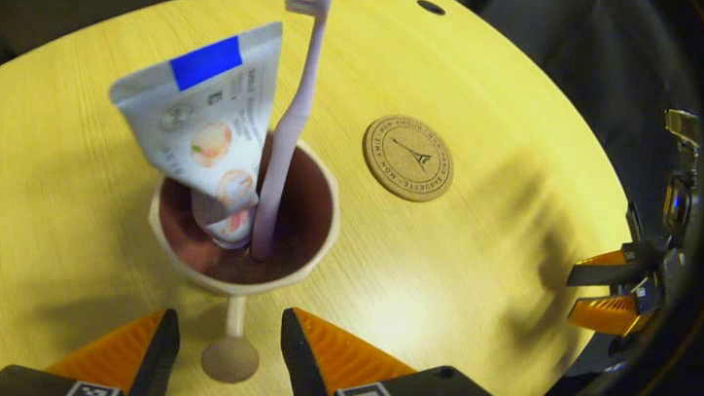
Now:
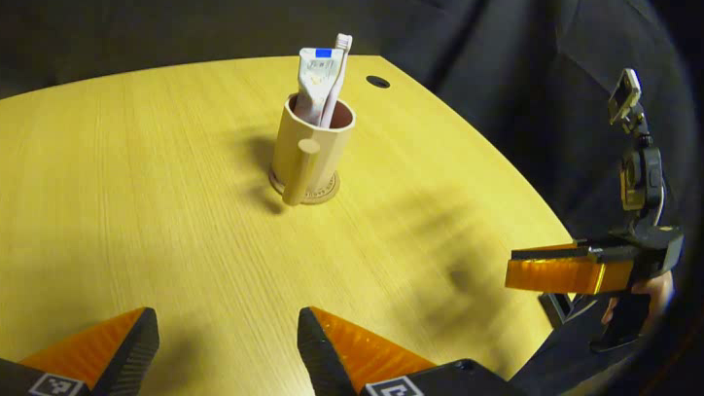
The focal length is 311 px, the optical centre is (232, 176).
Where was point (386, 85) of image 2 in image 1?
[440, 11]
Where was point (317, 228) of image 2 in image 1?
[434, 232]
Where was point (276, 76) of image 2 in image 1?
hidden
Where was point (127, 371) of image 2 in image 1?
on the gripper
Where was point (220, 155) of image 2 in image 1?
hidden
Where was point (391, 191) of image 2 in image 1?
[490, 164]
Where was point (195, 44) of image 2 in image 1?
out of view
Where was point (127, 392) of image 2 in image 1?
on the gripper
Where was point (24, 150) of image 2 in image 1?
out of view
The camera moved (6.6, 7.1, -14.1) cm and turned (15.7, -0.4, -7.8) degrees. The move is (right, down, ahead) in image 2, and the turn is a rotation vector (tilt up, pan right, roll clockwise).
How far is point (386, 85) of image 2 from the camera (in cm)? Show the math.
In image 1: (440, 11)
Lens distortion: too large to triangulate
Depth ≈ 61.7 cm
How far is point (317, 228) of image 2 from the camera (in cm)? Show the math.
In image 1: (434, 232)
Lens distortion: too large to triangulate
Depth ≈ 33.9 cm
